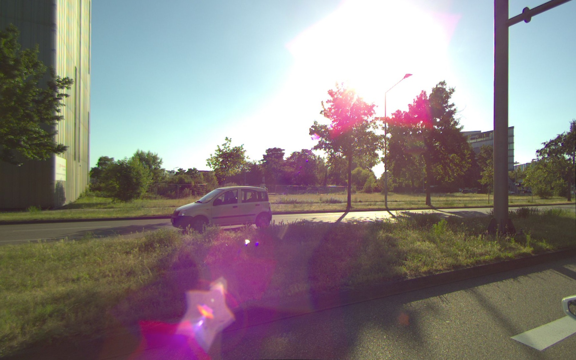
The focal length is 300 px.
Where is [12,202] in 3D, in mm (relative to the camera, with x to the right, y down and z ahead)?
(-17878, 1230, 19023)

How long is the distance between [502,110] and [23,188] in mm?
25840

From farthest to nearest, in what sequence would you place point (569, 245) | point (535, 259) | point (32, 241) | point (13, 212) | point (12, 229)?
1. point (13, 212)
2. point (12, 229)
3. point (32, 241)
4. point (569, 245)
5. point (535, 259)

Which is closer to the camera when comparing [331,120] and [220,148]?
[220,148]

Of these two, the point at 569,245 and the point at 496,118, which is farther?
the point at 496,118

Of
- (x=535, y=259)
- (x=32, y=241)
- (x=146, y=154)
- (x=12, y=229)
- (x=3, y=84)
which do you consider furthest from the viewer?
(x=146, y=154)

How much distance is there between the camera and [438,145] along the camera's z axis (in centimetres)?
2550

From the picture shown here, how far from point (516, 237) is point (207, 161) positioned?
15.9m

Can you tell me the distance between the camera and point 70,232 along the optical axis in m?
9.42

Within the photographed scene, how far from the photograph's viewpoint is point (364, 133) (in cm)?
2146

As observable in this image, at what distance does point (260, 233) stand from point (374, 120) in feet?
54.8

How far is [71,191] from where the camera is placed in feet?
86.1

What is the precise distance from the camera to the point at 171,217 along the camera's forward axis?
15213mm

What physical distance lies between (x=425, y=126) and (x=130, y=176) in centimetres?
2604

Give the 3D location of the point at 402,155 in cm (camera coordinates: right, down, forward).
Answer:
(1032, -235, 2710)

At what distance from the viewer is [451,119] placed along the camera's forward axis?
26832mm

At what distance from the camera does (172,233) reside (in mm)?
6047

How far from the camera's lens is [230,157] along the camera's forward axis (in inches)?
719

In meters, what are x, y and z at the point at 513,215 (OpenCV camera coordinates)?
(9.67, 1.37, 12.77)

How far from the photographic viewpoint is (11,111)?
43.0 ft

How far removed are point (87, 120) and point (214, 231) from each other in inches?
1450

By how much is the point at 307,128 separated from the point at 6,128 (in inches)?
696

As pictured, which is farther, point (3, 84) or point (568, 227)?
point (3, 84)
